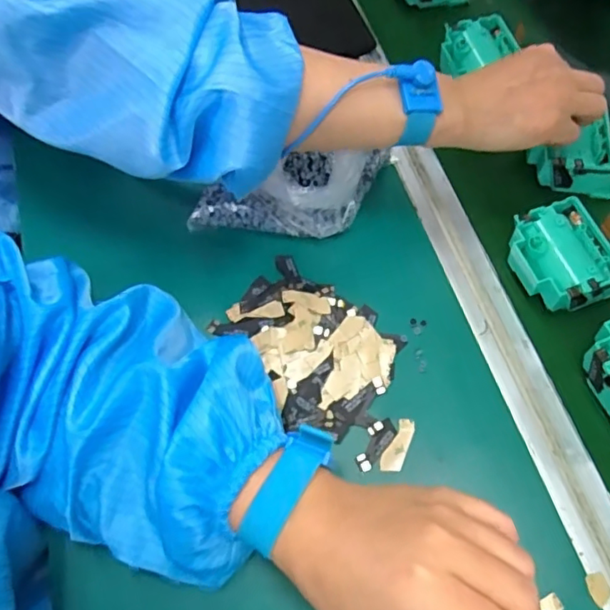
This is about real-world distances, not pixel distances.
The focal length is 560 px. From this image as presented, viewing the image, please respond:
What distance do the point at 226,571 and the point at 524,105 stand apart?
0.35 metres

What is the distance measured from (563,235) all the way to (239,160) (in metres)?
0.24

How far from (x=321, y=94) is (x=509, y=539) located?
0.28m

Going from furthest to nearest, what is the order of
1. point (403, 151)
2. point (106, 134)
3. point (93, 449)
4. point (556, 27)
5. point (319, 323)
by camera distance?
point (556, 27), point (403, 151), point (319, 323), point (106, 134), point (93, 449)

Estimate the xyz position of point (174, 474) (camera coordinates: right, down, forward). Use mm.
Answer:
(-64, 84, 285)

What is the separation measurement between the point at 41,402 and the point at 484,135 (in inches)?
12.57

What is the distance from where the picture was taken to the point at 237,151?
0.32 m

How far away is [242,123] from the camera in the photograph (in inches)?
12.26

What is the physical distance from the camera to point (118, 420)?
306 mm

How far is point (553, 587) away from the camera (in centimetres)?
31.9

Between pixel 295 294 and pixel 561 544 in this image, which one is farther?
pixel 295 294

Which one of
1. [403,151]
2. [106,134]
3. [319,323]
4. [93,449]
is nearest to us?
[93,449]

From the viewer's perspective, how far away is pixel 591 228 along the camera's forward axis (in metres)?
0.39

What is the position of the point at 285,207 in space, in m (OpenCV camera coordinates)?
(-0.014, -0.074, 0.427)

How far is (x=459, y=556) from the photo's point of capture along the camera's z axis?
245mm

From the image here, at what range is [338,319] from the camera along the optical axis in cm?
40.0

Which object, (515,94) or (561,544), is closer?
(561,544)

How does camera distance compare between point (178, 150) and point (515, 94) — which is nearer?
point (178, 150)

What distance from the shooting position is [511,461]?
13.89 inches

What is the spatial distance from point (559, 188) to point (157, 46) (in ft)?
1.06

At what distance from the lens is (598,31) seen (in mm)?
575

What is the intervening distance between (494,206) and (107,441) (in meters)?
0.35

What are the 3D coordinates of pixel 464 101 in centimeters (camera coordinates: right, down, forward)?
(10.8, -13.8, 36.7)
